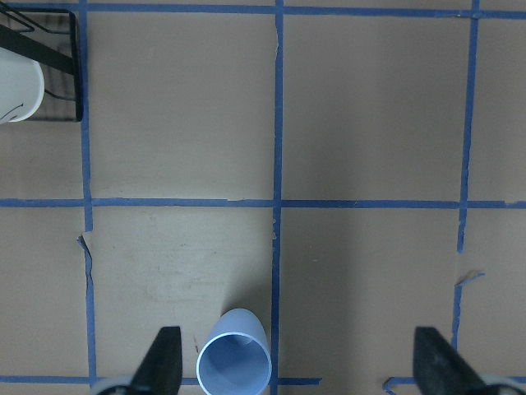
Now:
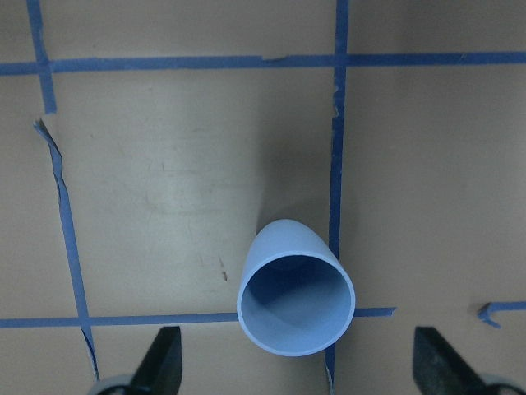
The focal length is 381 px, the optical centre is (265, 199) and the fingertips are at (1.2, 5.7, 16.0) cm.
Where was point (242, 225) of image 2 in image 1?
[210, 312]
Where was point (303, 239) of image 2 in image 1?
[246, 323]
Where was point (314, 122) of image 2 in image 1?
[260, 242]
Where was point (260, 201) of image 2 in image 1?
[223, 294]
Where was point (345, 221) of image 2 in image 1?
[282, 311]
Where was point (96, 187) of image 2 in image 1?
[113, 281]
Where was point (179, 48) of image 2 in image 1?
[174, 193]
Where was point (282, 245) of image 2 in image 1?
[230, 326]
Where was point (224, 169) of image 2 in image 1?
[200, 271]
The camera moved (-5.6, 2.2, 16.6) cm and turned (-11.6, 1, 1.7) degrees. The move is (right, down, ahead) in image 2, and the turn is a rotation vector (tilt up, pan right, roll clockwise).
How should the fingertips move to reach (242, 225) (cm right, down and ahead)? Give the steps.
In image 1: (210, 312)
Lens distortion: small
Corrected for the turn = (210, 312) rotated by (11.6, -1, -1.7) degrees = (208, 234)
Disparity in x = 208 - 242 = -34 px
Pixels from centre = 208 - 265 = -57 px
Depth = (focal length * move right - pixels from centre * move ahead) / disparity = (381 * (-5.6) - (-57) * 16.6) / (-34) = (-2133.6 - (-946.2)) / (-34) = -1187.4 / (-34) = 34.9 cm
Right of the camera = (x - centre x) * depth / focal length = (242 - 265) * 34.9 / 381 = -2.1 cm
Down from the camera = (y - centre y) * depth / focal length = (225 - 199) * 34.9 / 381 = 2.4 cm
Offset = (right, down, depth) - fingertips = (-2.1, 2.4, 34.9) - (1.2, 5.7, 16.0) = (-3.3, -3.3, 18.9) cm
If I closed now, would that point be between the fingertips? no
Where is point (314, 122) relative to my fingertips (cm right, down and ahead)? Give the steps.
In image 1: (260, 242)
Lens distortion: small
Corrected for the turn = (260, 242) rotated by (11.6, -1, -1.7) degrees = (253, 165)
Disparity in x = 253 - 314 = -61 px
Pixels from centre = 253 - 265 = -12 px
Depth = (focal length * move right - pixels from centre * move ahead) / disparity = (381 * (-5.6) - (-12) * 16.6) / (-61) = (-2133.6 - (-199.2)) / (-61) = -1934.4 / (-61) = 31.7 cm
Right of the camera = (x - centre x) * depth / focal length = (314 - 265) * 31.7 / 381 = 4.1 cm
Down from the camera = (y - centre y) * depth / focal length = (122 - 199) * 31.7 / 381 = -6.4 cm
Offset = (right, down, depth) - fingertips = (4.1, -6.4, 31.7) - (1.2, 5.7, 16.0) = (2.9, -12.1, 15.7) cm
If I closed now, would that point be between the fingertips? no
